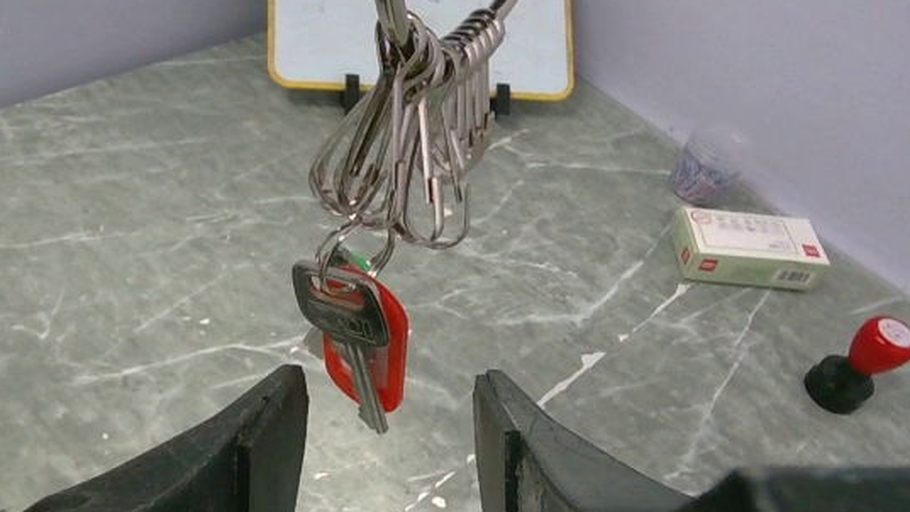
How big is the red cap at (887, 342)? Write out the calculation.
Real span ~ 4.2 cm
Opposite edges: (859, 370), (906, 324)
Apparent span = sqrt((906 - 859)**2 + (370 - 324)**2) = 66 px
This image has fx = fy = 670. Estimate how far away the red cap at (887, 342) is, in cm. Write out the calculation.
Depth = focal length * real span / apparent span = 670 * 4.2 / 66 = 42.6 cm
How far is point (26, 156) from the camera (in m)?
0.555
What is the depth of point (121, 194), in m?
0.540
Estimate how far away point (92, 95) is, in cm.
61.6
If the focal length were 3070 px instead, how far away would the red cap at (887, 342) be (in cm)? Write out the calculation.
Depth = focal length * real span / apparent span = 3070 * 4.2 / 66 = 195.4 cm
